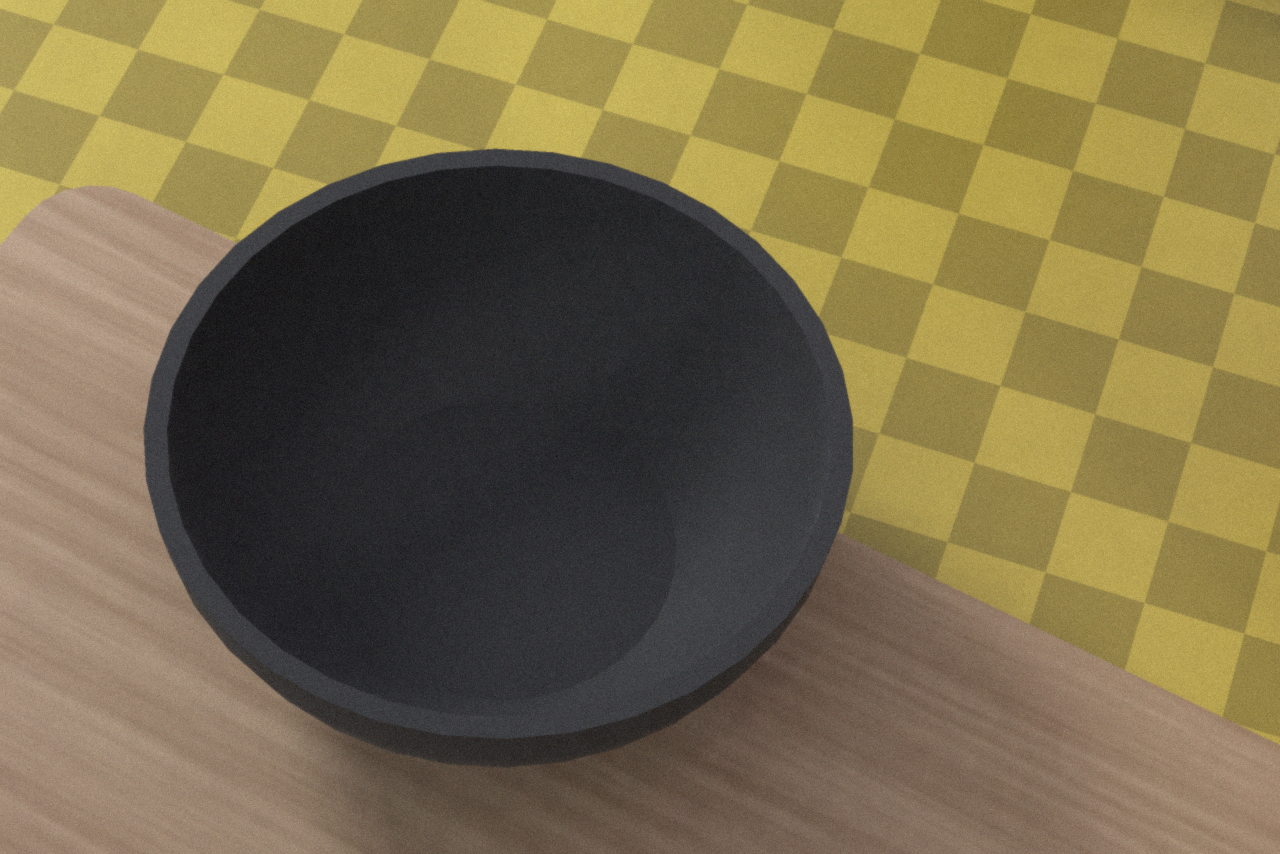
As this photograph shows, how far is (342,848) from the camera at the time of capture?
0.399m

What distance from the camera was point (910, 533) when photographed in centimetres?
43.1

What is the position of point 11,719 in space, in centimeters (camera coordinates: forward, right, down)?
(40.8, -8.4, 3.9)

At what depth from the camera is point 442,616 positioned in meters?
0.415

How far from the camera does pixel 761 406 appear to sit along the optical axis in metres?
0.419

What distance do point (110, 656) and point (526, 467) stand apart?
0.063 metres

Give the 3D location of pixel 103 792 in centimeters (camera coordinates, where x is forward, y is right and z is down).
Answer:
(40.2, -7.1, 4.8)

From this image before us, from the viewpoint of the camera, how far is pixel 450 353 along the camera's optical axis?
0.434 metres

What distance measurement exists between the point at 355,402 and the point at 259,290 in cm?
2.4

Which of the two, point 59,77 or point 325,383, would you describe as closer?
point 325,383

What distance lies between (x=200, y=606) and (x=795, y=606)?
74mm

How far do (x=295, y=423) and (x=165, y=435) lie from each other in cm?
3.3

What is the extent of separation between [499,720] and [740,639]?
0.105ft

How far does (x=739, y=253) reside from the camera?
41.4cm

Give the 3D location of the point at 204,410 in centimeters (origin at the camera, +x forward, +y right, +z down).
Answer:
(40.9, -5.8, -0.2)

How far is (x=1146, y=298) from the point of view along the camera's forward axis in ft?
1.494

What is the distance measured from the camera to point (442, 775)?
0.406m

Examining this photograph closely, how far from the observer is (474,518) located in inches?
16.68

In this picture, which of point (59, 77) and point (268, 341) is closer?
point (268, 341)

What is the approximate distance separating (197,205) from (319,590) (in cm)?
7.4
